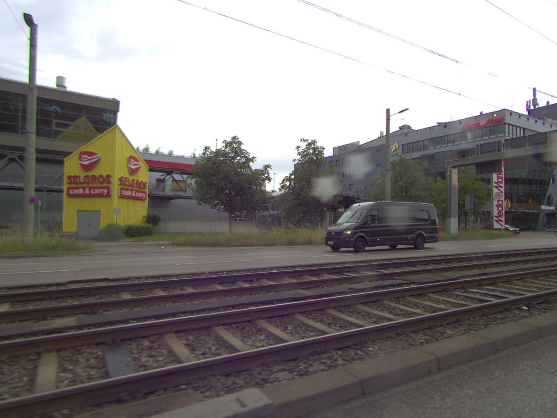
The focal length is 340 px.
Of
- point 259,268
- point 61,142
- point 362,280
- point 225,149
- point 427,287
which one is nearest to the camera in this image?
point 427,287

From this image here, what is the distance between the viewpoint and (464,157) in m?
33.1

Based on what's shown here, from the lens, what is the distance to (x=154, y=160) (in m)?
47.7

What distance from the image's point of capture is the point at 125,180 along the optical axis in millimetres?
29073

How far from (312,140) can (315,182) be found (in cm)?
347

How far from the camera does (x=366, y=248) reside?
57.1 ft

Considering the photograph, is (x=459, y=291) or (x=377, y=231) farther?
(x=377, y=231)

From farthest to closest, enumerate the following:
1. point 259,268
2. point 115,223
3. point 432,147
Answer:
point 432,147 → point 115,223 → point 259,268

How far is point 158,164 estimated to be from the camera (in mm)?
41450

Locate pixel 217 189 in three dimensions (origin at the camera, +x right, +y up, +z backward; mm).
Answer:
(-4278, 1295, -23610)

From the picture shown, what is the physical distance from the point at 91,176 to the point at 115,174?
6.74ft

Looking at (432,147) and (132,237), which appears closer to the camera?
(132,237)

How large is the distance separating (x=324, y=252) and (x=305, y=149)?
1601cm

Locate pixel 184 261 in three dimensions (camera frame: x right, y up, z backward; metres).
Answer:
(-3.30, -1.77, -11.87)

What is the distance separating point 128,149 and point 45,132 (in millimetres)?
14738

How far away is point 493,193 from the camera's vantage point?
44.1 meters

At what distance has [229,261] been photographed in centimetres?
1205

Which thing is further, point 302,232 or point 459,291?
point 302,232

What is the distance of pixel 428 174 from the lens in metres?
34.6

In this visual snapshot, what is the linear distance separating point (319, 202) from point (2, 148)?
31.1 m

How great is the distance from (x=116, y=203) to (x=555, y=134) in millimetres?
35685

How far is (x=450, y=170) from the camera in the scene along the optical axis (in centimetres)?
3428

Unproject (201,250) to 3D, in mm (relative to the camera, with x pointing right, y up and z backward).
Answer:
(-3854, -2001, -16986)
